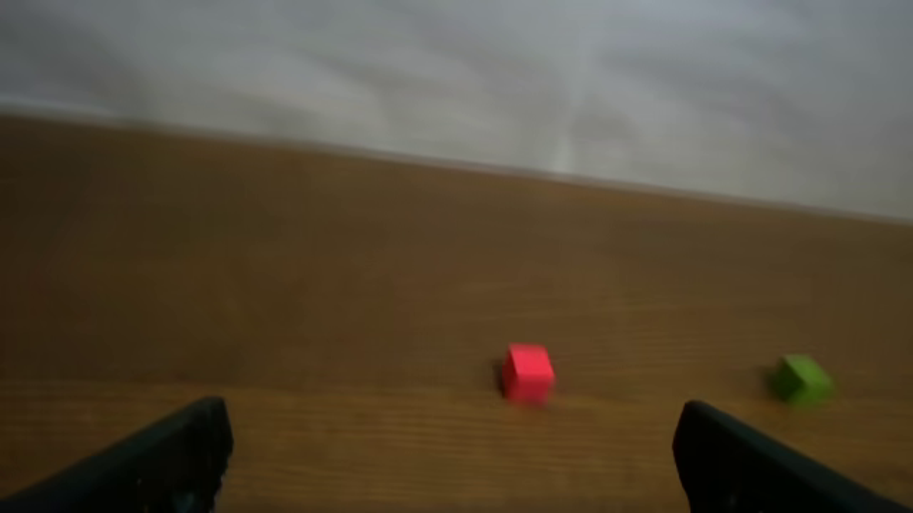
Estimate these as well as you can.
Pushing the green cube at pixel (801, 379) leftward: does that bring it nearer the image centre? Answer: yes
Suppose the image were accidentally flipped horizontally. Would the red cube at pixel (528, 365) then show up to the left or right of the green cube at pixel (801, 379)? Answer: right
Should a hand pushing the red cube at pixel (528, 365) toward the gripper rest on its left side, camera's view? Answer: no
